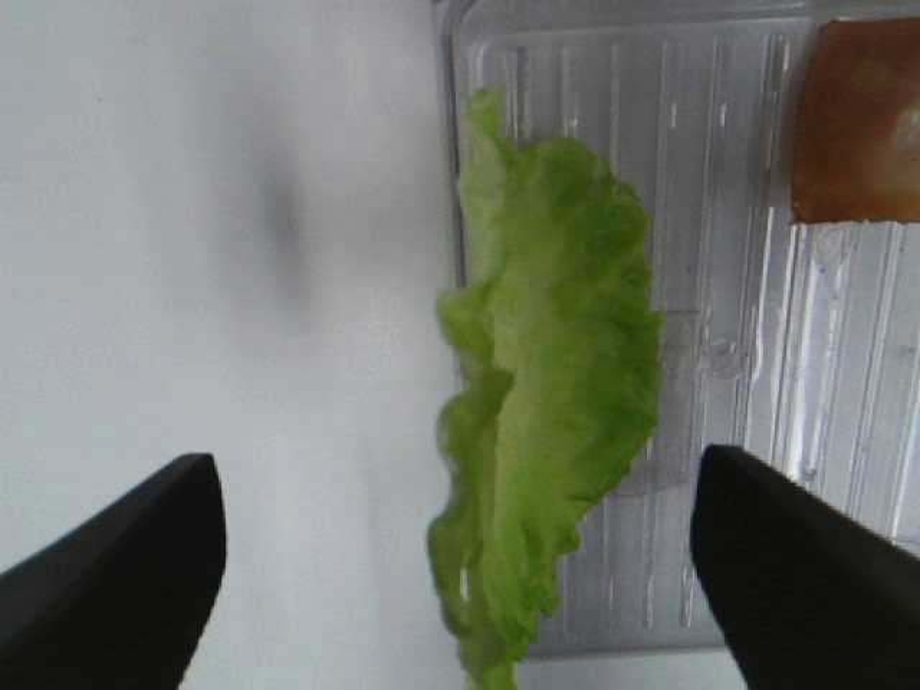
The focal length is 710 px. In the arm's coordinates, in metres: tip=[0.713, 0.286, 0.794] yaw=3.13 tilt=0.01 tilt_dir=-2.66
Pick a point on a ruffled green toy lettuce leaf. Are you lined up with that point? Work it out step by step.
Ruffled green toy lettuce leaf: at (554, 417)
Where the gripper would land: (451, 352)
Error right in the picture ≈ 0.024 m
Error up in the picture ≈ -0.009 m
Picture right, in the arm's axes = (cos(yaw), sin(yaw)) = (cos(3.13), sin(3.13)) = (-1.000, 0.012)
Picture up, in the arm's axes = (-sin(yaw), cos(yaw)) = (-0.012, -1.000)
Move = error right × picture right + error up × picture up = 0.024 × (-1.000, 0.012) + (-0.009) × (-0.012, -1.000) = (-0.024, 0.009) m
Target = tip + move = (0.713, 0.286) + (-0.024, 0.009) = (0.689, 0.295) m
Distance to move = √((-0.024)² + 0.009²) = 0.026 m
Lined up (within 0.02 m)? 0.026 ≥ 0.02, so no
